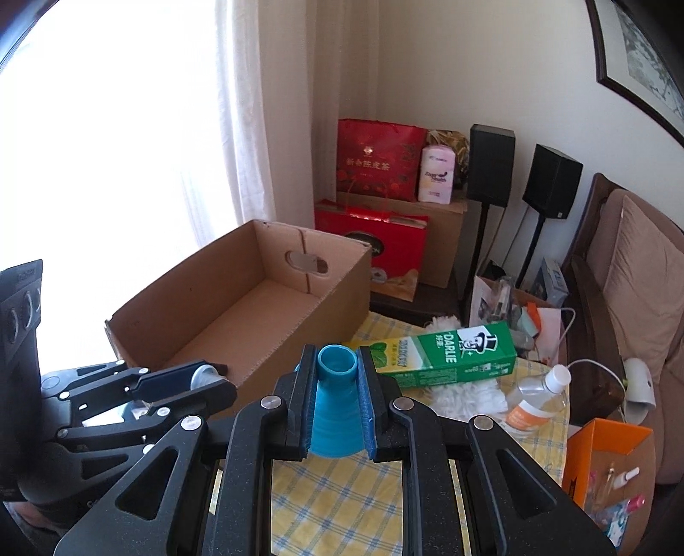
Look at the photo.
| the surface at x=155, y=213 observed depth (cm) | 38.9 |
| farther of the surface at x=156, y=316 and the surface at x=392, y=488 | surface at x=156, y=316 |
| greater camera distance (the surface at x=189, y=183, the surface at x=316, y=61) | surface at x=316, y=61 |
| the surface at x=517, y=336 camera distance (cm) | 54.3 |
| the surface at x=184, y=464 distance to camera (cm) | 4.8 |
| real distance the surface at x=316, y=61 to the surface at x=189, y=183 (cm) | 43.1 |
